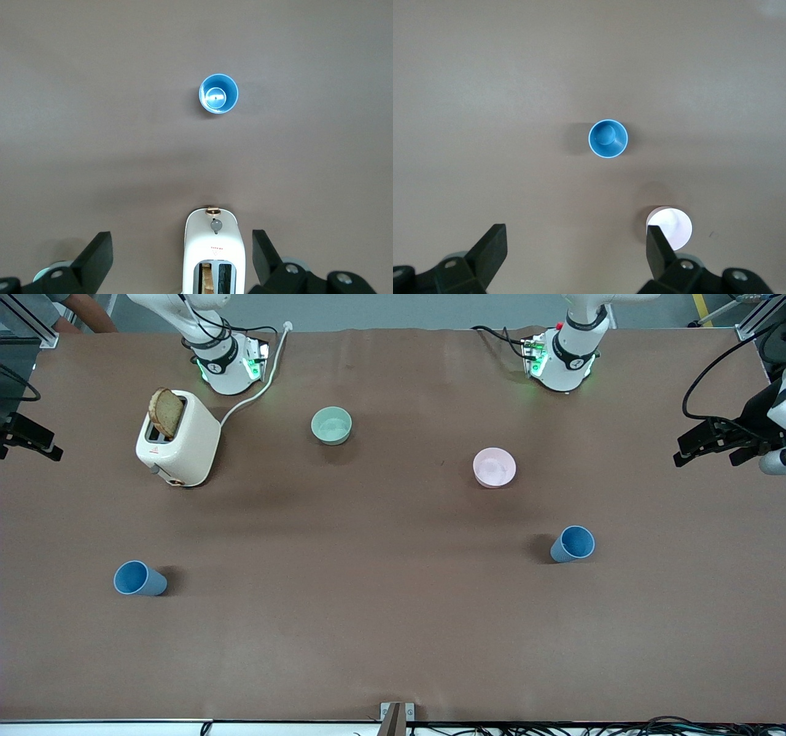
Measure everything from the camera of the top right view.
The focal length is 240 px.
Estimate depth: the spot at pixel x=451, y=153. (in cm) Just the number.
60.6

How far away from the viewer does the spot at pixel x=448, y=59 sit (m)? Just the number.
0.572

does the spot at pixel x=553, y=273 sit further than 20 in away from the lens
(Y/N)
Y

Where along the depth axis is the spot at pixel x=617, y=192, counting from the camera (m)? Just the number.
0.635

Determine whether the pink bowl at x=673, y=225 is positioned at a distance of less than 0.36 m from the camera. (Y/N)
N

